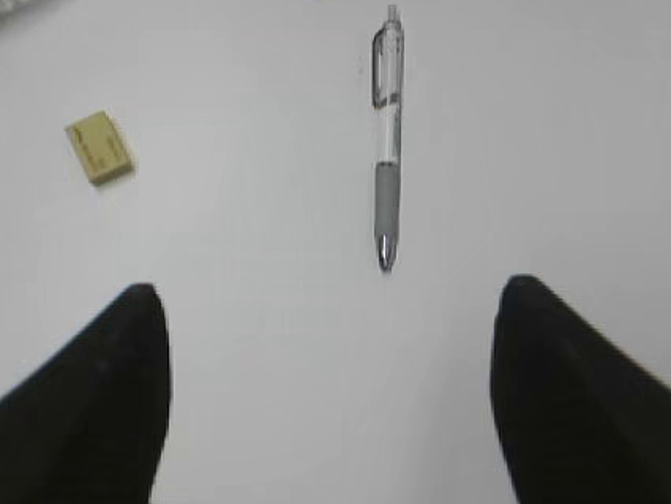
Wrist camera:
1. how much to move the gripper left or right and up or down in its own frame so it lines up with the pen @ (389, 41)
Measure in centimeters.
Right 3.3 cm and down 3.1 cm
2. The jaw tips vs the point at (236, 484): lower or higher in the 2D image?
Higher
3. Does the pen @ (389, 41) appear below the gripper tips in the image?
No
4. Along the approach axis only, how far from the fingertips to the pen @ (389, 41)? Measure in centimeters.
About 30.3 cm
